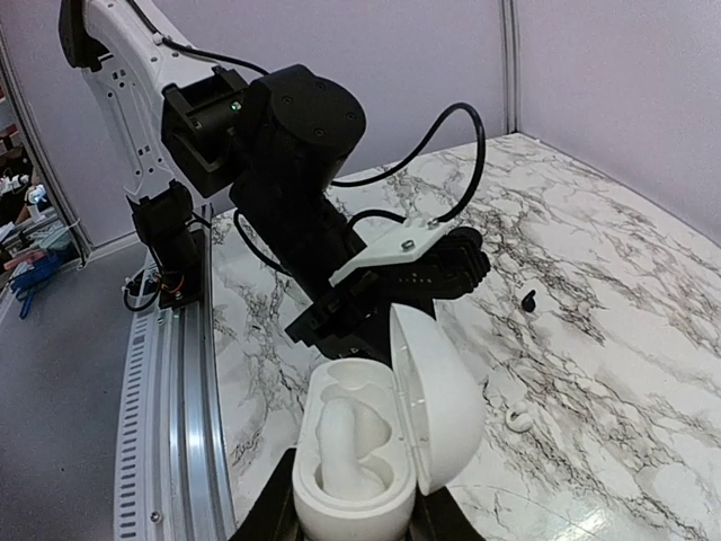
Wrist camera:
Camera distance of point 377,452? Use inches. 2.8 in or so.
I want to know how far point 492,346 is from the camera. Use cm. Depth: 36.7 cm.
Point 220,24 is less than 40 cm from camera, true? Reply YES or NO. NO
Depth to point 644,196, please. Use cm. I'd say 55.3 cm.
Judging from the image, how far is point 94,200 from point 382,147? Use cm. About 62.1 cm, straight-line.
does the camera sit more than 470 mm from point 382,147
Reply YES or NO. YES
